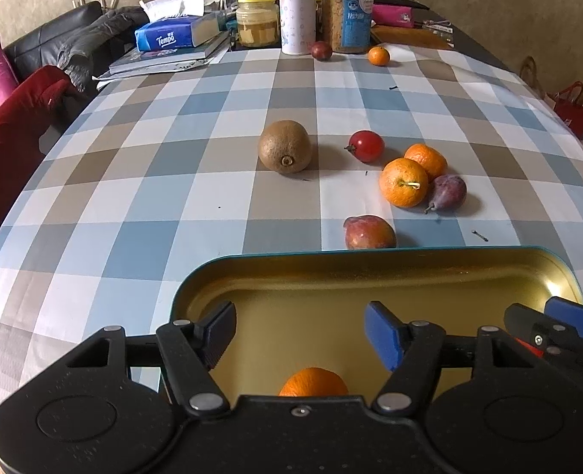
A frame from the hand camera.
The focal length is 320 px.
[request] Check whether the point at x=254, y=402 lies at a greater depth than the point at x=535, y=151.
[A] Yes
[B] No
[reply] B
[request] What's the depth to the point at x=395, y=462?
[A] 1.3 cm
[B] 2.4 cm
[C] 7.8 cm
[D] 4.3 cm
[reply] D
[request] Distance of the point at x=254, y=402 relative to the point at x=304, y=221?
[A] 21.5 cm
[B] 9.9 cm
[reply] A
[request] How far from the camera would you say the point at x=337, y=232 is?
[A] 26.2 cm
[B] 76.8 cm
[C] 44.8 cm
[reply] A
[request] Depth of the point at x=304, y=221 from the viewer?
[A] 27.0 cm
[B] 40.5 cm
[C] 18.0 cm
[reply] A
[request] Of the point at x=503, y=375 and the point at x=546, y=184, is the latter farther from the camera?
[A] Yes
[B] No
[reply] A
